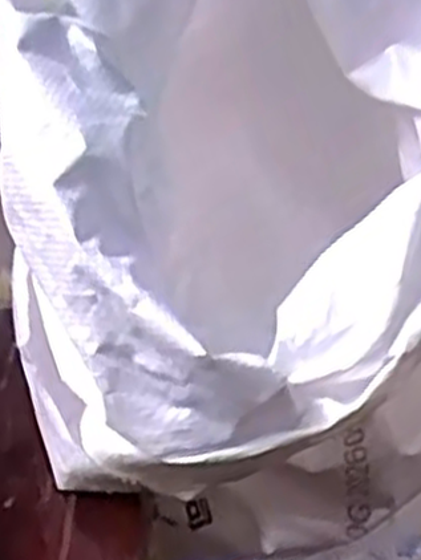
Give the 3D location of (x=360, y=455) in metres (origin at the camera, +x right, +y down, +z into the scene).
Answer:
(0.083, 0.097, 0.526)

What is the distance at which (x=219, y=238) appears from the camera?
2.171ft

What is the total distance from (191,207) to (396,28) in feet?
0.556

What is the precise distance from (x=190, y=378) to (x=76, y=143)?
116 mm

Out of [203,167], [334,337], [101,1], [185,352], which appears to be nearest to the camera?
[185,352]

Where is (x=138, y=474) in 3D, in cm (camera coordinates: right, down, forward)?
(-3.5, 9.7, 48.0)

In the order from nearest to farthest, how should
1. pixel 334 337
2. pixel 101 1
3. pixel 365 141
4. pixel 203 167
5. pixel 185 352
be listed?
1. pixel 185 352
2. pixel 334 337
3. pixel 101 1
4. pixel 203 167
5. pixel 365 141

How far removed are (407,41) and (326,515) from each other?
28.1cm

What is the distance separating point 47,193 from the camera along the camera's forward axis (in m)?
0.434

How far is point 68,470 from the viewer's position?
50.8cm

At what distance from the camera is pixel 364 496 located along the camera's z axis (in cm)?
54.3

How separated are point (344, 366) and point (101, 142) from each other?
0.150 metres

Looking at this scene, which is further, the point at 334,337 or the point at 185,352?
the point at 334,337

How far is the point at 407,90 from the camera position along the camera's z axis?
56.9cm

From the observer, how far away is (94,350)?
1.439ft

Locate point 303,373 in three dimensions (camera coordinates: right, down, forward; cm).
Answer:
(4.3, 4.3, 44.6)

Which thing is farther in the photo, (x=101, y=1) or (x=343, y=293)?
(x=101, y=1)

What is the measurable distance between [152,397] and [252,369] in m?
0.050

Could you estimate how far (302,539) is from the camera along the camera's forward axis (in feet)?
1.852

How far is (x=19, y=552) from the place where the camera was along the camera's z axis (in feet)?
1.636

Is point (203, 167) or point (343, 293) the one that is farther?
point (203, 167)

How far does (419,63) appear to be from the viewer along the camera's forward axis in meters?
0.569

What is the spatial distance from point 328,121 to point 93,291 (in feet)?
1.062
